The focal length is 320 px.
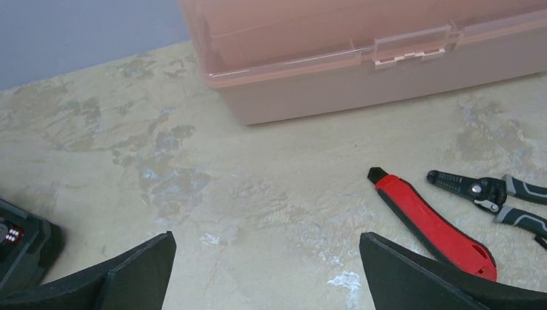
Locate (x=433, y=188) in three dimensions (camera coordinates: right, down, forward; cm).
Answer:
(18.0, 3.7, 36.1)

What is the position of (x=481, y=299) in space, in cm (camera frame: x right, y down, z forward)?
(4.2, 2.9, 6.4)

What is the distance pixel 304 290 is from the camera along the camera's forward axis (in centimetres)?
33.6

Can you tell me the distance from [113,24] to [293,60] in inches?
13.50

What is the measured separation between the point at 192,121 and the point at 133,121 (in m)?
0.10

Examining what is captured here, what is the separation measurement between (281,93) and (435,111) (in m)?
0.20

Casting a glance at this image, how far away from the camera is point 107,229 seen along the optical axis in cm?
40.9

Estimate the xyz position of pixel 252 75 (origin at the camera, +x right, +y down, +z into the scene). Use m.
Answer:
(-0.022, -0.082, 0.334)

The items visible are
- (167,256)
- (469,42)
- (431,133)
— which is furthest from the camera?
(431,133)

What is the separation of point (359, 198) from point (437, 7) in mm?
208

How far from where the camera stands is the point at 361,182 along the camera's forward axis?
379mm

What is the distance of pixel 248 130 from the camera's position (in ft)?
1.45

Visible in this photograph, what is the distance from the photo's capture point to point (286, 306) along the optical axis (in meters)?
0.33

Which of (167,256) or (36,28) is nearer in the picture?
(167,256)

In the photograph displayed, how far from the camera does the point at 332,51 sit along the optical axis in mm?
332

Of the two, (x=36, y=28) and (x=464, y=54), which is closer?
(x=464, y=54)

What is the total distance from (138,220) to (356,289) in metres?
0.27

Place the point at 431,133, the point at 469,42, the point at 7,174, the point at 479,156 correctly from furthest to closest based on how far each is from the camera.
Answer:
the point at 7,174
the point at 431,133
the point at 479,156
the point at 469,42

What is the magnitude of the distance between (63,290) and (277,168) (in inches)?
13.32

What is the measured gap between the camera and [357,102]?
40.3 centimetres

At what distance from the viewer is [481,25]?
1.013 ft

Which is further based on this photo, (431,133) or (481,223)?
(431,133)

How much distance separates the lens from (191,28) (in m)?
0.30
